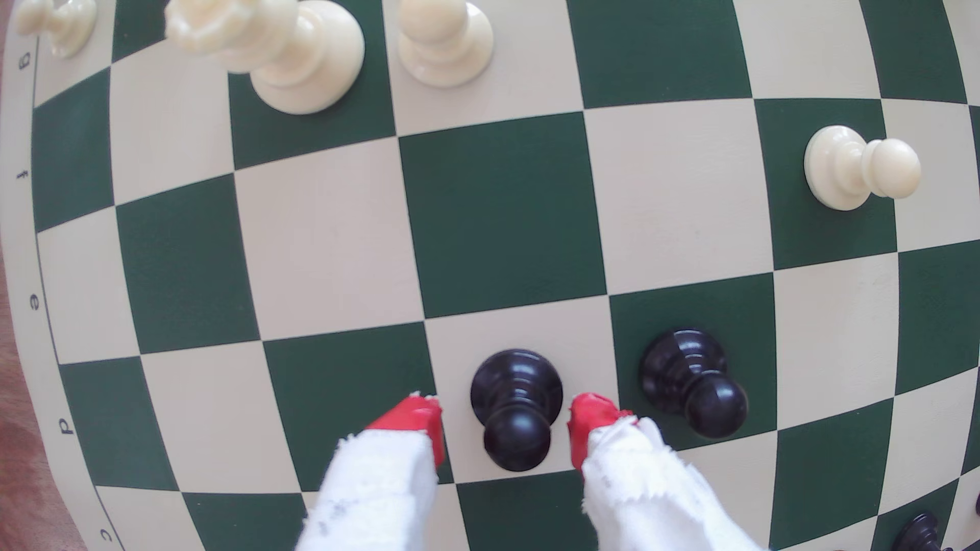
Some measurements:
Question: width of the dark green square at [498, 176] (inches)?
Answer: It's about 1.4in across.

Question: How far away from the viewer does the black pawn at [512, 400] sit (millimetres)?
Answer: That's 108mm.

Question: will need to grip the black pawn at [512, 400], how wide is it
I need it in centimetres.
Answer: About 1.7cm.

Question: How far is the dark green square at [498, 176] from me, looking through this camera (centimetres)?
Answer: Roughly 12.3cm.

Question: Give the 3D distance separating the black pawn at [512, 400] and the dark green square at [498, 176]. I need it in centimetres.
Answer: I get 4.4cm.

